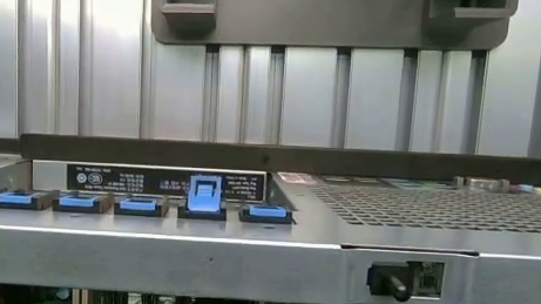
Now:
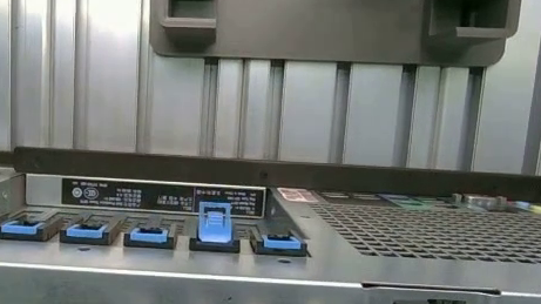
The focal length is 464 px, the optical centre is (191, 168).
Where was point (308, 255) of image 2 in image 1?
[293, 222]
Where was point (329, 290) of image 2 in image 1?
[308, 251]
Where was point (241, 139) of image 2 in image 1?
[243, 126]
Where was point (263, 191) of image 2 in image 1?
[264, 176]
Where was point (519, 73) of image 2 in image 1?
[523, 56]
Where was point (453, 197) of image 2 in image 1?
[455, 180]
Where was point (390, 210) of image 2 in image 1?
[388, 191]
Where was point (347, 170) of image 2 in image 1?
[348, 154]
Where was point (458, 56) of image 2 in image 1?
[460, 39]
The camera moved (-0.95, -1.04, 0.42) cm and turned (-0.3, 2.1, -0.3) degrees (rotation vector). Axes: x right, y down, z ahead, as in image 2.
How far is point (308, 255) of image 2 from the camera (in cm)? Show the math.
Same point in image 1: (293, 222)
Lens distortion: small
Without the rotation = (293, 222) rotated by (0.3, -2.1, 0.3) degrees = (275, 220)
Parallax in y = 220 - 255 = -35 px
Pixels from centre = 220 - 168 = 52 px
Depth = (focal length * move down - pixels from centre * move ahead) / parallax = (464 * (-1.04) - 52 * 0.42) / (-35) = (-482.56 - 21.84) / (-35) = -504.4 / (-35) = 14.4 cm
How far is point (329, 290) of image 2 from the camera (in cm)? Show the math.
Same point in image 1: (308, 251)
Lens distortion: small
Without the rotation = (308, 251) rotated by (0.3, -2.1, 0.3) degrees = (290, 248)
Parallax in y = 248 - 290 = -42 px
Pixels from centre = 248 - 168 = 80 px
Depth = (focal length * move down - pixels from centre * move ahead) / parallax = (464 * (-1.04) - 80 * 0.42) / (-42) = (-482.56 - 33.6) / (-42) = -516.16 / (-42) = 12.3 cm
